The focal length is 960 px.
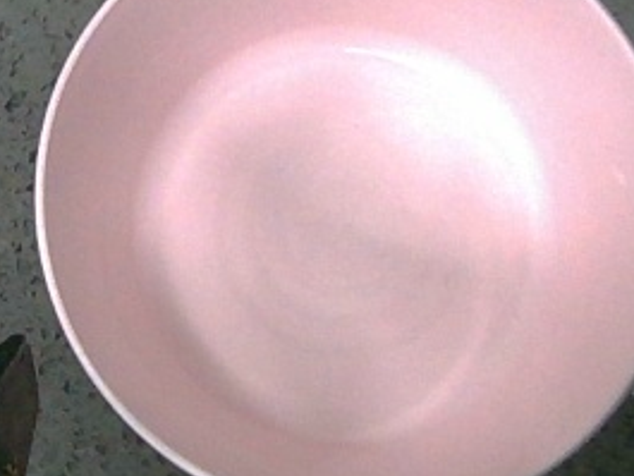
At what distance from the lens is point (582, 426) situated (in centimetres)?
16.9

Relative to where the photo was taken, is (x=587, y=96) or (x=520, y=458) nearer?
(x=520, y=458)

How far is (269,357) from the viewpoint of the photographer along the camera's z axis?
21.1 centimetres

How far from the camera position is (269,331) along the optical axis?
0.21 meters

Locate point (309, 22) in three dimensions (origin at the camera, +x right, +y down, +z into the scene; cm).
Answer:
(-0.2, -4.9, 21.3)

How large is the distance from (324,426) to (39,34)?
0.11 metres

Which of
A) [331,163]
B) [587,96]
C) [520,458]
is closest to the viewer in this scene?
[520,458]

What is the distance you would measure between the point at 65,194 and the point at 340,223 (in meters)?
0.07

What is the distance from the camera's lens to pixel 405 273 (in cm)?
21.7

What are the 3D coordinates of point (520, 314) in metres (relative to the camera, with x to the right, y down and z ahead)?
(0.044, 0.016, 0.209)

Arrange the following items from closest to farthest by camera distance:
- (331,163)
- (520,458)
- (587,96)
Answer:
(520,458) → (587,96) → (331,163)

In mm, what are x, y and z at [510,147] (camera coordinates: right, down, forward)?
(45, -21, 218)

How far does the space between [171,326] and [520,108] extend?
0.297ft

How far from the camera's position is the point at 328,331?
213mm

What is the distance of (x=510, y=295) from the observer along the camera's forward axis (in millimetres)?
213

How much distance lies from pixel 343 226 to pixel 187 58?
0.05 metres

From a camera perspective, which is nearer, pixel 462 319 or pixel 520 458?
pixel 520 458

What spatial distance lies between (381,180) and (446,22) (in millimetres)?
39

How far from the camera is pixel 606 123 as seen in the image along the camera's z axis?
0.635ft

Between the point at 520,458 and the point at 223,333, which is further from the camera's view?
the point at 223,333

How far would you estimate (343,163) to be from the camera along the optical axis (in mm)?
220

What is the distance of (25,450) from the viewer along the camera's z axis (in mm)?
101

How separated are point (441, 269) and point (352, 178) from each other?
0.095 feet
